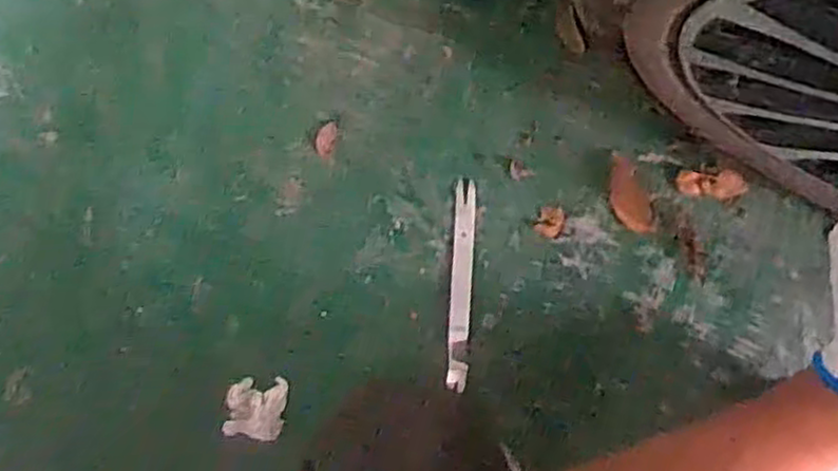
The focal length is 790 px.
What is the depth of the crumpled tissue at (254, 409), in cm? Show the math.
Edges: (224, 403), (287, 403)
Real size parallel to the image plane: about 7.4 cm
Apparent size = 287 - 224 = 63 px
Distance = focal length * real size / apparent size = 790 * 7.4 / 63 = 92.8 cm
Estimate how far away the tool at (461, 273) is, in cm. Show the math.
Edges: (466, 179), (456, 391)
Real size parallel to the image plane: about 23.6 cm
Apparent size = sqrt((466 - 456)^2 + (391 - 179)^2) = 212 px
Distance = focal length * real size / apparent size = 790 * 23.6 / 212 = 87.9 cm
